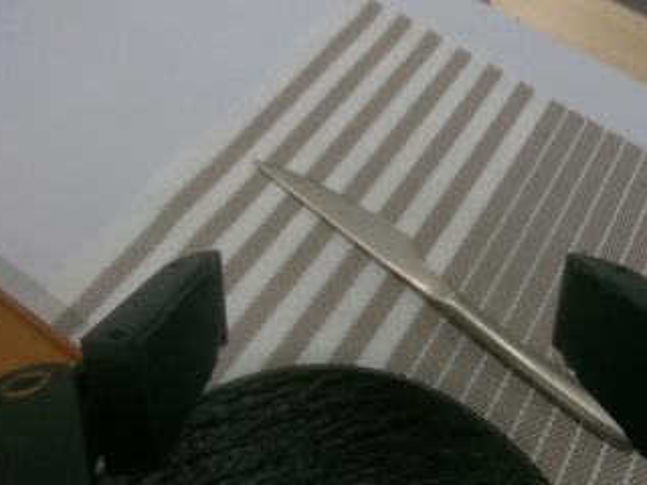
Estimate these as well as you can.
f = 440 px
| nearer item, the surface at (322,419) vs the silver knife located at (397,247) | surface at (322,419) |
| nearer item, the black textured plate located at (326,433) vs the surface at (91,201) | black textured plate located at (326,433) |
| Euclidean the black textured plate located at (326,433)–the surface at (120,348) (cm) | 13.3 |
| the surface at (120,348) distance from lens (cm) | 6.5 |
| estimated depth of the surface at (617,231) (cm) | 23.3 |
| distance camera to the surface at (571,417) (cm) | 19.2 |
